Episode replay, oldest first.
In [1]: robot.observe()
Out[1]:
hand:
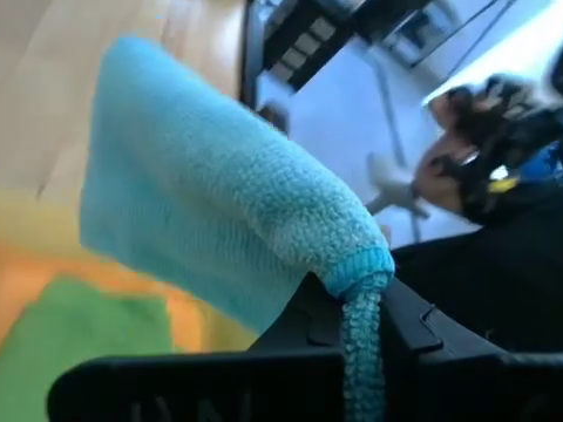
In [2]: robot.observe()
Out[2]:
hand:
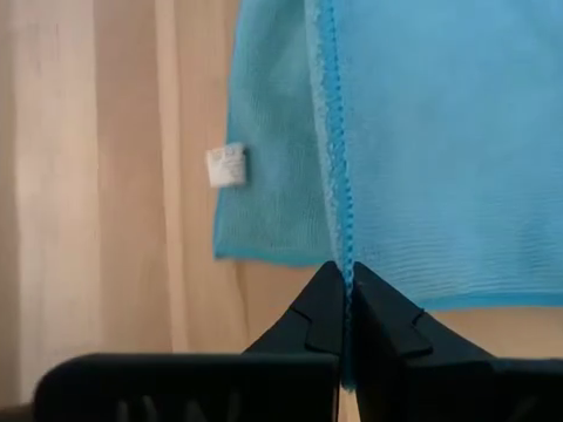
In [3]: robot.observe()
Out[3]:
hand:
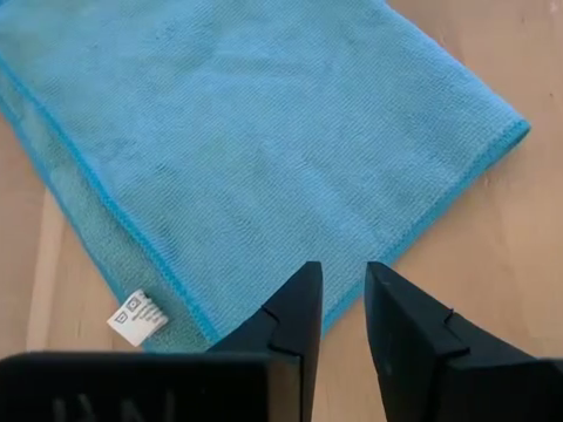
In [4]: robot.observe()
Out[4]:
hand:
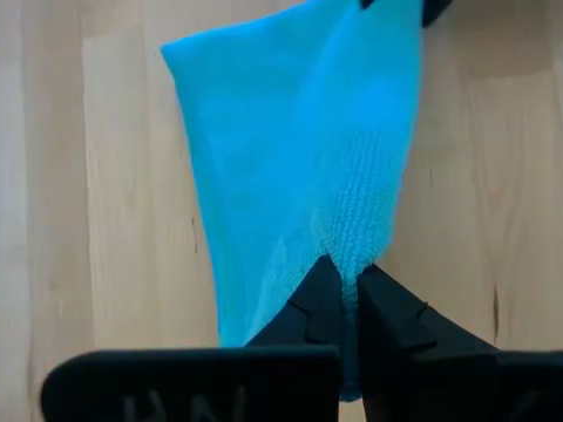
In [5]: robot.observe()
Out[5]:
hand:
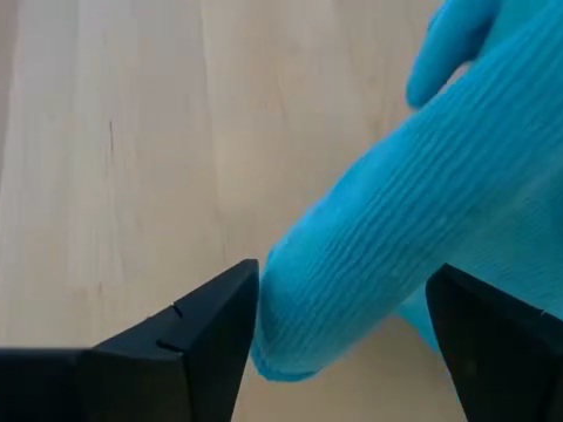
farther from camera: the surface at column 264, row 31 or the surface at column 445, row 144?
The surface at column 264, row 31.

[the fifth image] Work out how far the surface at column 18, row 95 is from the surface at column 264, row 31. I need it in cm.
18.0 cm.

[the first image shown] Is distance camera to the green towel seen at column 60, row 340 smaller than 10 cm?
No.

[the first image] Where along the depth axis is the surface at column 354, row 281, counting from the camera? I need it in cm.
8.2 cm.

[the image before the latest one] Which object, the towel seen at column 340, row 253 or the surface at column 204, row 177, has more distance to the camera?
The surface at column 204, row 177.

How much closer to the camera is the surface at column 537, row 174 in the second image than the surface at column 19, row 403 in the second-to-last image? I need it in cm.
10.7 cm.

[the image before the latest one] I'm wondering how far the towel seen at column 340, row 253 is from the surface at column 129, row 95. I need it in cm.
20.8 cm.

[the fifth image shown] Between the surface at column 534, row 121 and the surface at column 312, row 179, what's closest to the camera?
The surface at column 534, row 121.

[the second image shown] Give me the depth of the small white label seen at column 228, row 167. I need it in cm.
20.3 cm.

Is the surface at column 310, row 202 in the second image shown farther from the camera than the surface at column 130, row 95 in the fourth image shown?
No.

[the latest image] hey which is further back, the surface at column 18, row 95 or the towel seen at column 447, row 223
The surface at column 18, row 95.

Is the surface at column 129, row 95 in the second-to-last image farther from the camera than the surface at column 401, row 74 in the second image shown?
Yes.

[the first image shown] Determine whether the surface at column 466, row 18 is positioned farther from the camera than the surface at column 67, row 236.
Yes.

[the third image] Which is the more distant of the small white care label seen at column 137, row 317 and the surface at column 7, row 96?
The surface at column 7, row 96.

